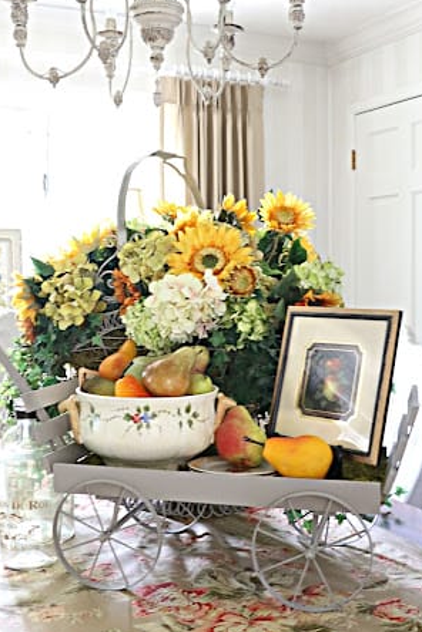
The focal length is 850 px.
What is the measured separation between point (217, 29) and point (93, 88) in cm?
220

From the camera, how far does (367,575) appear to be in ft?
3.49

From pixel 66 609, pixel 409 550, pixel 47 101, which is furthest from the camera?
pixel 47 101

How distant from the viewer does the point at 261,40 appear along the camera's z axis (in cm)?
458

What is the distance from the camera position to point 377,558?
3.97ft

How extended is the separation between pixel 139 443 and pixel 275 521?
40cm

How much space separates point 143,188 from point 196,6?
948mm

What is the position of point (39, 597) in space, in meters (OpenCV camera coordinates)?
(-0.21, 0.34, 1.05)

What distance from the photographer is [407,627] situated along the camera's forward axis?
38.2 inches

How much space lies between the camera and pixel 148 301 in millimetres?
1155

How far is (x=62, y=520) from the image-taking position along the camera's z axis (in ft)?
4.11

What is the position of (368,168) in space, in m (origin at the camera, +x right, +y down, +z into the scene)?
(0.85, -0.80, 4.59)

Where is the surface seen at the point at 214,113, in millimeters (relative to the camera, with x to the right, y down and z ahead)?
(19, -1056, 4391)

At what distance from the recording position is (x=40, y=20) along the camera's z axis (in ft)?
13.5

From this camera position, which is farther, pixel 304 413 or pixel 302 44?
pixel 302 44

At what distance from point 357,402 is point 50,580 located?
18.0 inches

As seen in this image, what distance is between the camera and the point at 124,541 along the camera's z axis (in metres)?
1.28

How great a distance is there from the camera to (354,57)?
464cm

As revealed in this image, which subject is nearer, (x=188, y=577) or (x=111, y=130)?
(x=188, y=577)

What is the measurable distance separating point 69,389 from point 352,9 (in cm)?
346

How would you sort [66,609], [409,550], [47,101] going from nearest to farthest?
1. [66,609]
2. [409,550]
3. [47,101]

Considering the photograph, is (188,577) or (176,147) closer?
(188,577)

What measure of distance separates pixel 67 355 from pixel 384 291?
3443 millimetres
